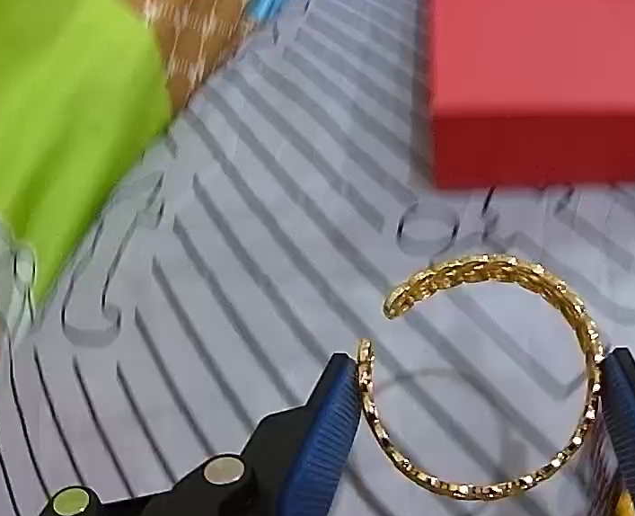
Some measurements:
camera depth of the surface at (32, 192) - 26.2cm
camera depth of the surface at (31, 39) - 25.8cm
camera depth of the surface at (385, 147) - 27.0cm
camera depth of the surface at (130, 235) - 26.5cm
camera depth of the surface at (257, 396) - 20.4cm
camera depth of the surface at (480, 166) - 22.7cm
viewer distance to the surface at (445, 55) - 30.8cm
